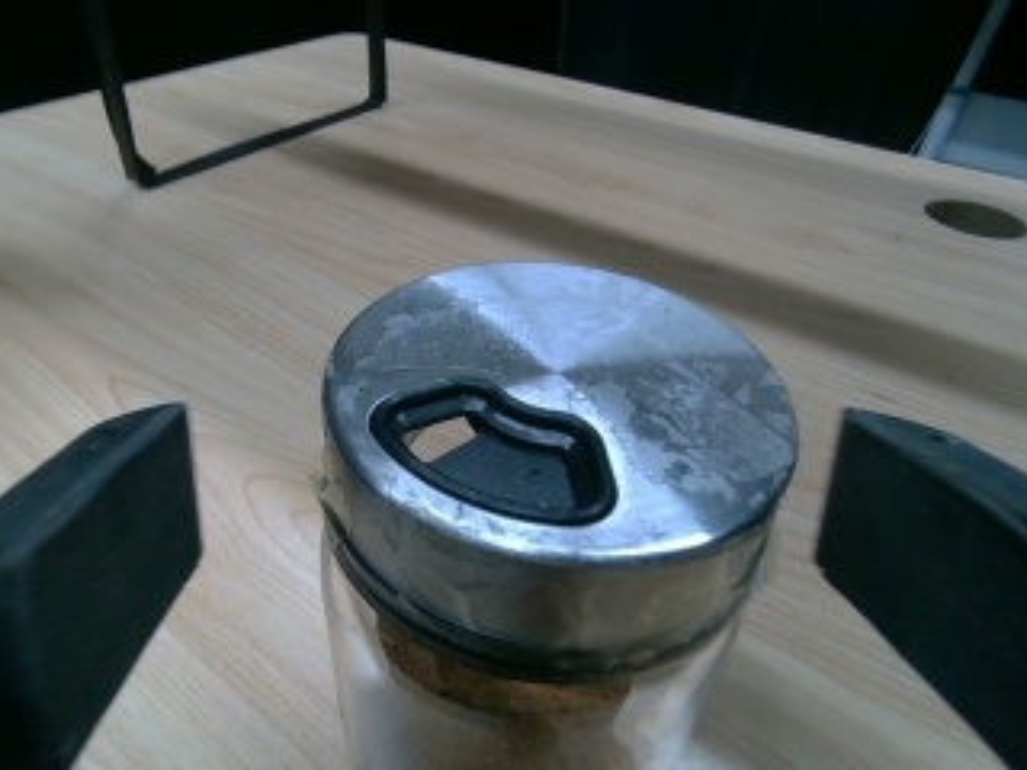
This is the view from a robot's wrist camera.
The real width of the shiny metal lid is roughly 4.7 cm.
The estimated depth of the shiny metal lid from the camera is 6.3 cm.
